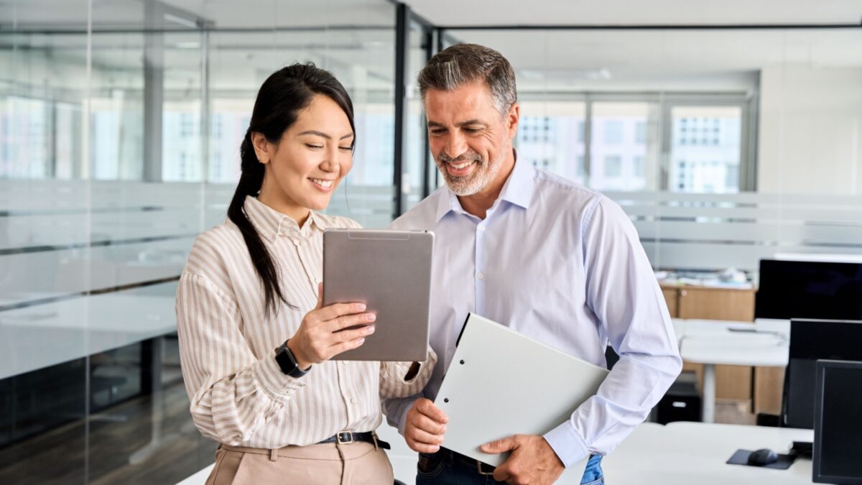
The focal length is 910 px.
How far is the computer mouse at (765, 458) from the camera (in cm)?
294.9
